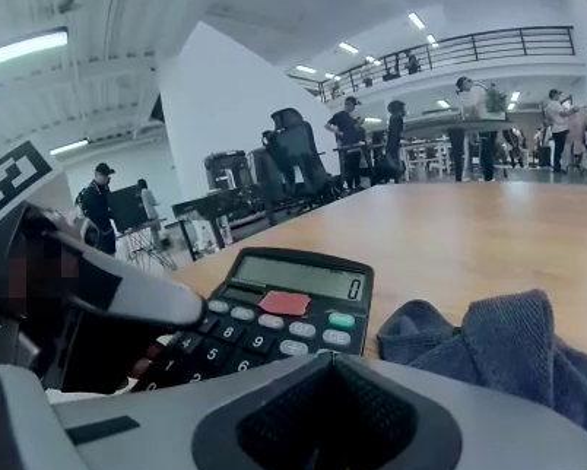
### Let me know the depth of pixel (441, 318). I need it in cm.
About 12.1cm

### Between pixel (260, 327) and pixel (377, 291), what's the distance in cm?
About 12.4cm

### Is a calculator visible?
Yes

